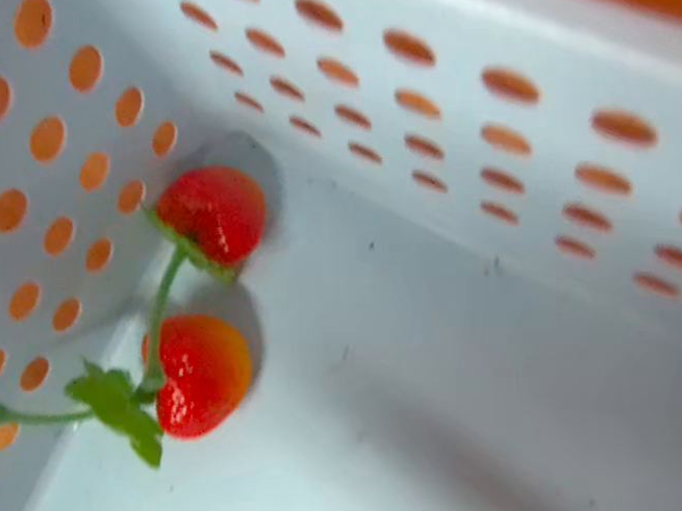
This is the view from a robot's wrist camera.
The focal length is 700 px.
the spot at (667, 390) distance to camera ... 15.0 centimetres
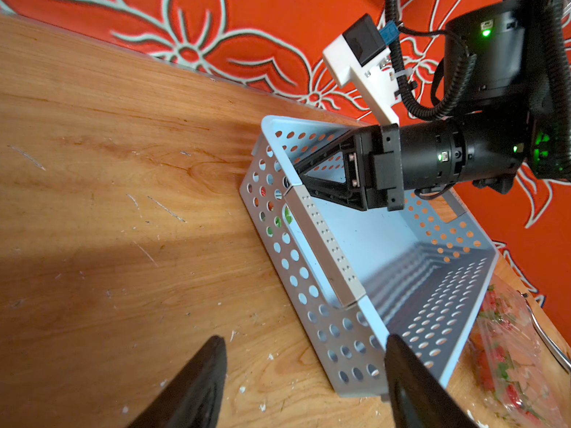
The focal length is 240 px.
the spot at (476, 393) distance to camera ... 27.3 centimetres
